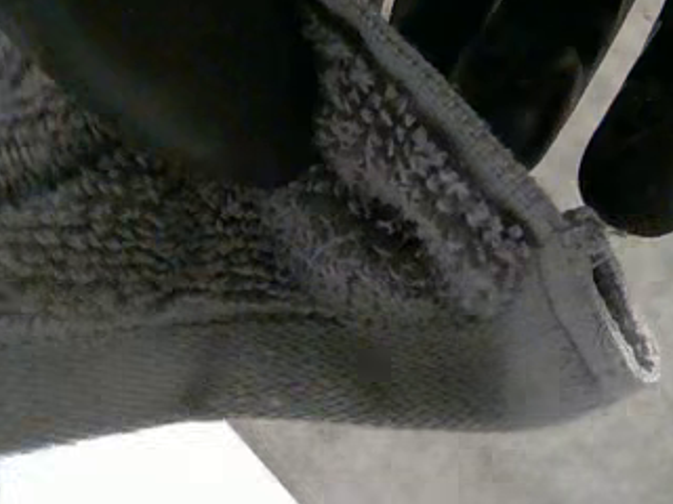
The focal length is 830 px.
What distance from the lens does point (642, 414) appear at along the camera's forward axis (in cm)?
65.4

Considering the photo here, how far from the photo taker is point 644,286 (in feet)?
2.147

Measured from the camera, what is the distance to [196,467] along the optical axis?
684 mm

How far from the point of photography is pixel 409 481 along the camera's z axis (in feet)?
2.364

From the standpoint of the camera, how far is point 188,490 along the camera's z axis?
2.140 ft

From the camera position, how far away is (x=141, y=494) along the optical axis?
2.007ft

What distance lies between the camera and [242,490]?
70.7 cm

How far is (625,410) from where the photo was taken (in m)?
0.659

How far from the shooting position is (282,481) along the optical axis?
2.493 ft
